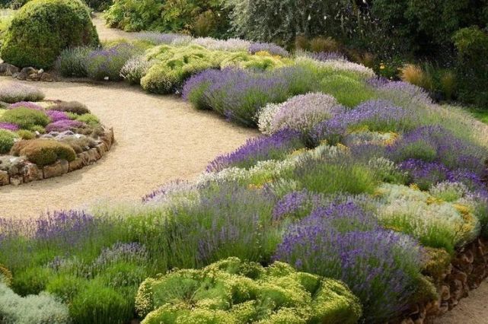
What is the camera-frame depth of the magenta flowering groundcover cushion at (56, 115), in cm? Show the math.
Opposite edges: (48, 116), (68, 116)
Physical size across the view ≈ 28.4 cm
Size in pixels = 68 − 48 = 20 px
Focal length ≈ 680 px
Distance from the camera = focal length × physical size ÷ size in pixels = 680 × 28.4 ÷ 20 = 965.6 cm
